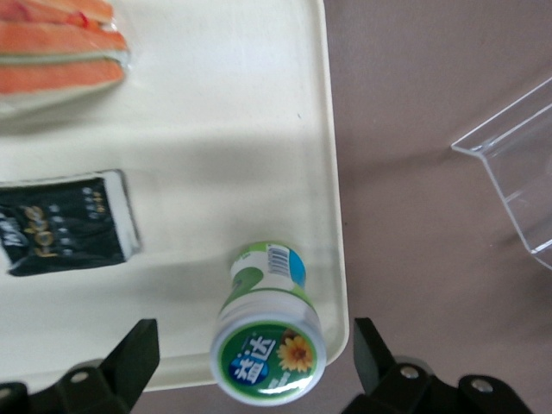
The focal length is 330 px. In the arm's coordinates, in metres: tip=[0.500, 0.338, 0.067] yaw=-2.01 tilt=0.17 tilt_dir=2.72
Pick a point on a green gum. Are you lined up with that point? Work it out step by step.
Green gum: at (268, 331)
Spot straight below the gripper: (259, 321)
Error right in the picture ≈ 0.004 m
Error up in the picture ≈ 0.001 m
Picture right, in the arm's axes = (cos(yaw), sin(yaw)) = (cos(-2.01), sin(-2.01)) = (-0.425, -0.905)
Picture up, in the arm's axes = (-sin(yaw), cos(yaw)) = (0.905, -0.425)
Move = error right × picture right + error up × picture up = 0.004 × (-0.425, -0.905) + 0.001 × (0.905, -0.425) = (-0.001, -0.004) m
Goal = tip + move = (0.500, 0.338) + (-0.001, -0.004) = (0.499, 0.334) m
Length of the move = √((-0.001)² + (-0.004)²) = 0.004 m
Lined up (within 0.02 m)? 0.004 < 0.02, so yes
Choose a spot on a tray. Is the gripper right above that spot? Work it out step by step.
Tray: at (216, 129)
Spot straight below the gripper: (259, 321)
Error right in the picture ≈ -0.027 m
Error up in the picture ≈ 0.083 m
Picture right, in the arm's axes = (cos(yaw), sin(yaw)) = (cos(-2.01), sin(-2.01)) = (-0.425, -0.905)
Picture up, in the arm's axes = (-sin(yaw), cos(yaw)) = (0.905, -0.425)
Move = error right × picture right + error up × picture up = -0.027 × (-0.425, -0.905) + 0.083 × (0.905, -0.425) = (0.087, -0.011) m
Goal = tip + move = (0.500, 0.338) + (0.087, -0.011) = (0.587, 0.327) m
Length of the move = √(0.087² + (-0.011)²) = 0.088 m
Lined up (within 0.02 m)? 0.088 ≥ 0.02, so no
